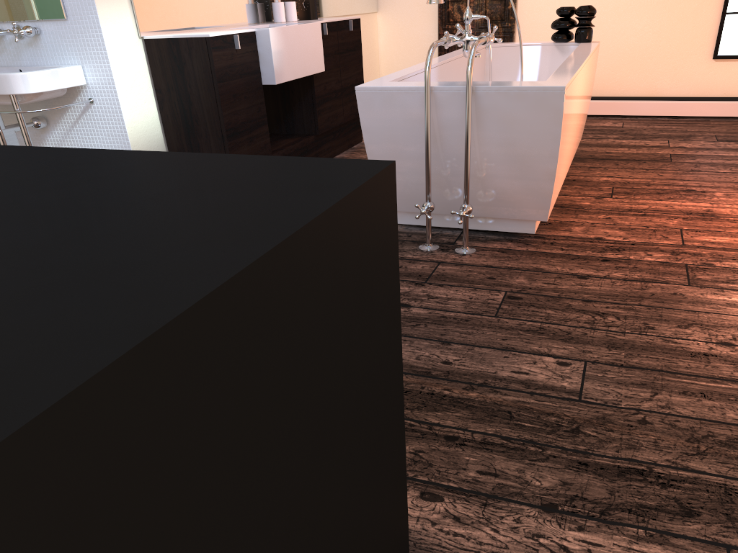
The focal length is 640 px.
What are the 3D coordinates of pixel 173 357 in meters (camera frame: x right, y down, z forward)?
(-0.14, 0.04, 0.45)

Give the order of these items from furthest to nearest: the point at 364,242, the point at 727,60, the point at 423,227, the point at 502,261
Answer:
1. the point at 727,60
2. the point at 423,227
3. the point at 502,261
4. the point at 364,242

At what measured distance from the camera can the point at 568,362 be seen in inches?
72.4

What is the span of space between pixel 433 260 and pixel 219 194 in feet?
6.24

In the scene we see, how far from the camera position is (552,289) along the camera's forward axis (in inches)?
90.2

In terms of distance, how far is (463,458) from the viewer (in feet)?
4.90

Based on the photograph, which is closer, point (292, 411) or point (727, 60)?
point (292, 411)

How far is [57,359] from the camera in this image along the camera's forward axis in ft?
1.32

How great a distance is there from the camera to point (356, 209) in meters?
0.74

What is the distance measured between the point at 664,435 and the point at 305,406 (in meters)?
1.17

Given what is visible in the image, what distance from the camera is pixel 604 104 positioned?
204 inches

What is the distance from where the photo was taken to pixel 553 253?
259cm

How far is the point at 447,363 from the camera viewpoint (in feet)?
6.13

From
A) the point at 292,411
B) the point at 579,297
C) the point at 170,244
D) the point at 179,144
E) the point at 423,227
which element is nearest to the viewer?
the point at 170,244

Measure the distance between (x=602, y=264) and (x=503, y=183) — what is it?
51 cm

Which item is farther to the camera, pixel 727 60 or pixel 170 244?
pixel 727 60

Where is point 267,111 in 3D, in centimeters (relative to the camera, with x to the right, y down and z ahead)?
(-65, -123, 412)

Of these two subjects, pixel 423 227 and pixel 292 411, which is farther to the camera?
pixel 423 227

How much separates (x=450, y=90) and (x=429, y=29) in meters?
3.61

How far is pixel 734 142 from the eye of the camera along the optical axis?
421 centimetres

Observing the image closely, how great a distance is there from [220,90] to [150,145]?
464 millimetres

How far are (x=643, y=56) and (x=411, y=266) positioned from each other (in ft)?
12.4

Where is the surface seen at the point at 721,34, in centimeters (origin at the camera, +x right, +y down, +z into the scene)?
(269, -204, 487)
